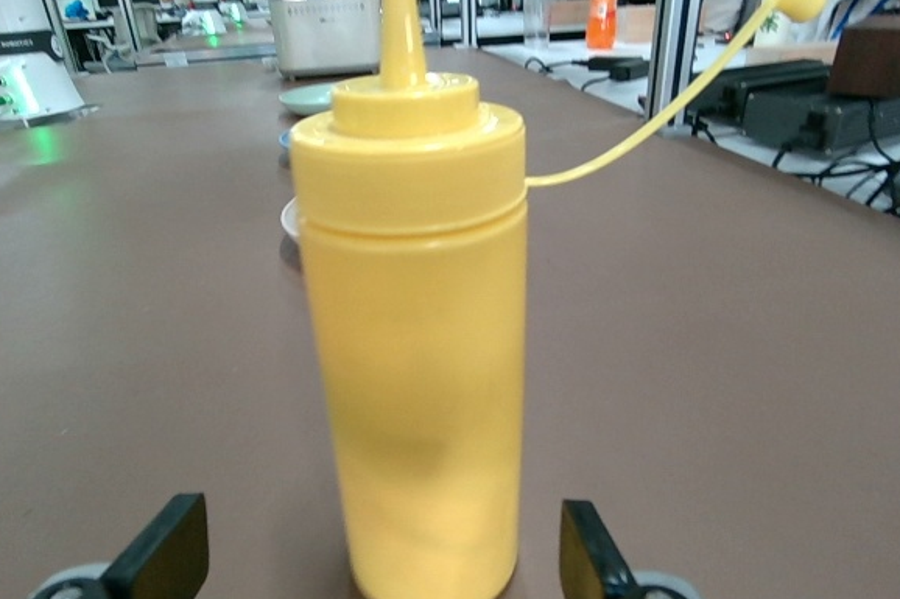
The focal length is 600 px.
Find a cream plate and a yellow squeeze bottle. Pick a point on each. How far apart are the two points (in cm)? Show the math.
Cream plate: at (309, 100), depth ~ 104.6 cm
Yellow squeeze bottle: at (410, 175), depth ~ 12.9 cm
Difference across the image ~ 37.2 cm
Depth difference = 104.6 - 12.9 = 91.7 cm
Straight-line distance = sqrt(difference across the image**2 + depth difference**2) = sqrt(37.2**2 + 91.7**2) = 99.0 cm
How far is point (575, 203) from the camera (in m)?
0.570
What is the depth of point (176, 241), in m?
0.531
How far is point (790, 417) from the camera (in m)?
0.288
